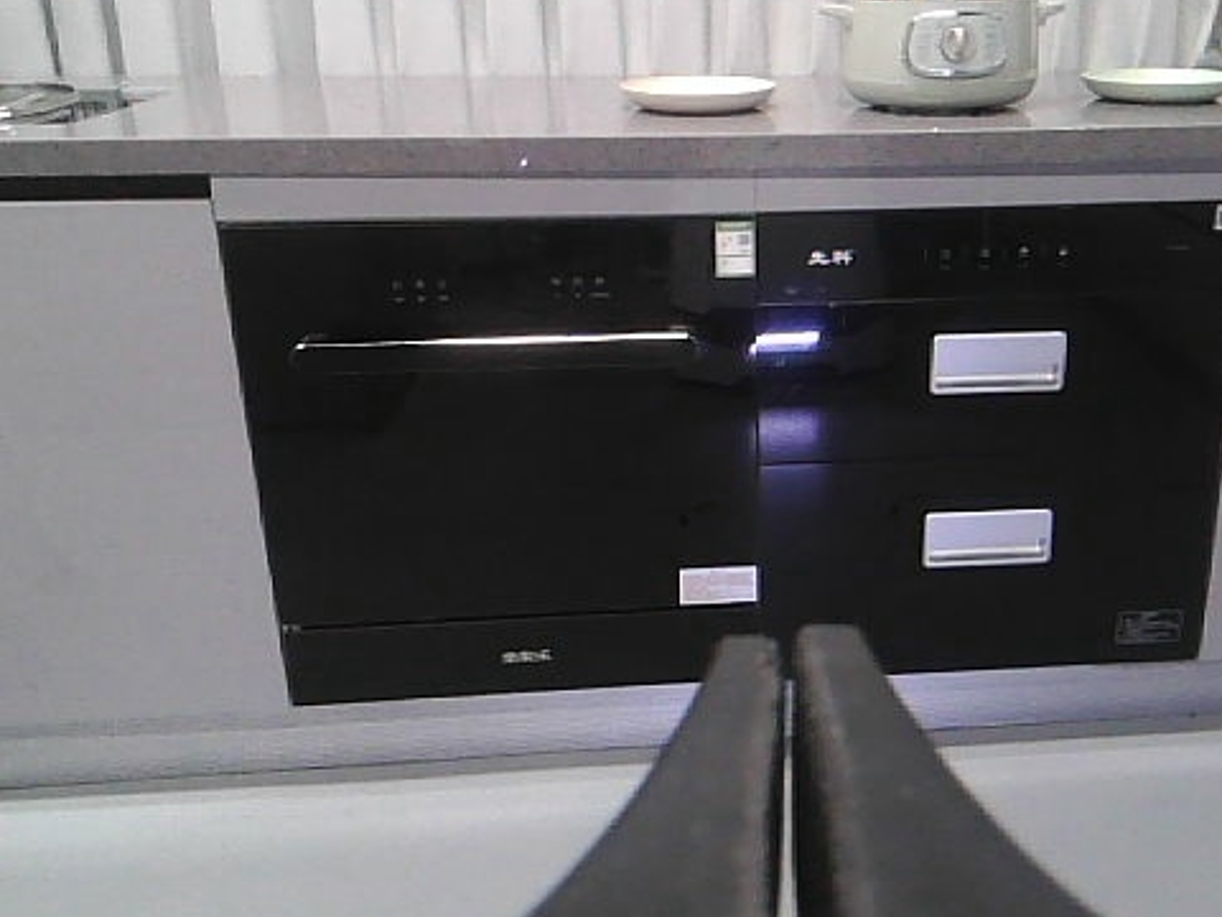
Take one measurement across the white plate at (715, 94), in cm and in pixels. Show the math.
Physical size ≈ 17.3 cm
Edge pixels: (627, 94), (770, 94)
Size in pixels = 770 - 627 = 143 px
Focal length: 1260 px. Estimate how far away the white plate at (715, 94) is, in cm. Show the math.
Depth = focal length × physical size / size in pixels = 1260 × 17.3 / 143 = 152.4 cm
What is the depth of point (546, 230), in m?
1.411
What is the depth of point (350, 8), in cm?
192.0
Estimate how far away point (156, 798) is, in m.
1.593
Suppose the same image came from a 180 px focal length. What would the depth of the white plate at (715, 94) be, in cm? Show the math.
Depth = focal length × physical size / size in pixels = 180 × 17.3 / 143 = 21.8 cm
